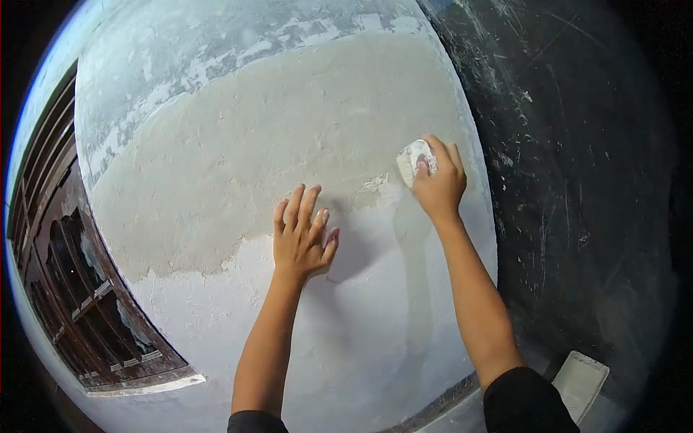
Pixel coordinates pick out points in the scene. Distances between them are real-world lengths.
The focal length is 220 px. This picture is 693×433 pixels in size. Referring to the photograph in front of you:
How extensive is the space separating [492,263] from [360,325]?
0.442m

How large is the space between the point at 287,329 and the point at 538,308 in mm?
1066

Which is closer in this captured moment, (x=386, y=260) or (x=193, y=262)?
(x=193, y=262)

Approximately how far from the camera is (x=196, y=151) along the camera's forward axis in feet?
0.961

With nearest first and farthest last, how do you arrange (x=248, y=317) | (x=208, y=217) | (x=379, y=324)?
(x=208, y=217) < (x=248, y=317) < (x=379, y=324)

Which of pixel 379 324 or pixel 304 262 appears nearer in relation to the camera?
pixel 304 262

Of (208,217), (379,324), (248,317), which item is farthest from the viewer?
(379,324)

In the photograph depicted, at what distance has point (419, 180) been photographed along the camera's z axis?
1.031 ft

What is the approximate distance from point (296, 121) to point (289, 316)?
31.1 cm

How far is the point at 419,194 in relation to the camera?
0.313 m

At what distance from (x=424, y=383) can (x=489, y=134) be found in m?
0.871

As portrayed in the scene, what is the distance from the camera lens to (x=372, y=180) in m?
0.402

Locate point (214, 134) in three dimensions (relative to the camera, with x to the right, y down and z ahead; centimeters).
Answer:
(-21.6, -14.4, 29.7)

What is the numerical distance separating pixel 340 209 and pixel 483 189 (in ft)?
1.269

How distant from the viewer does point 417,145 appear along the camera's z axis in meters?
0.341

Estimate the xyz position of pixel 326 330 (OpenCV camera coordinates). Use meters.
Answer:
(-0.043, 0.232, 0.431)

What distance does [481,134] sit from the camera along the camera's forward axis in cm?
53.4

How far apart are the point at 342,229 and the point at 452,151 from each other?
0.232 metres

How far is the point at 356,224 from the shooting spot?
1.335ft

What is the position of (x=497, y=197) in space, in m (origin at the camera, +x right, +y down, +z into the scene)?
(0.532, -0.085, 0.645)

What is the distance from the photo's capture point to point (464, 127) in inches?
17.38

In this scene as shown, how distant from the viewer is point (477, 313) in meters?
0.256
